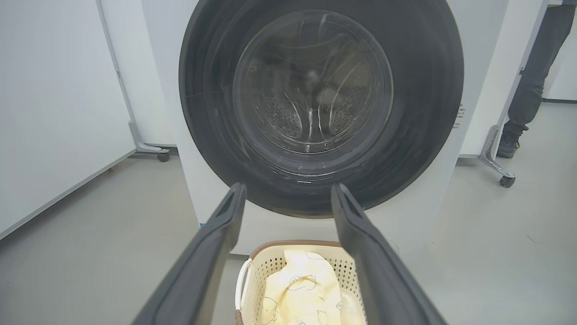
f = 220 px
Of point (283, 198) and point (515, 175), the camera is closer to point (283, 198).
From the lens, point (143, 47) is about 101 centimeters away.
The distance from the camera to point (206, 207) minus the distance to point (268, 41) comes out to 18 centimeters.
Along the camera's viewing axis, point (205, 210) is 57 centimeters out.
The straight-line distance between point (205, 210) and point (426, 193) is 51 centimeters.
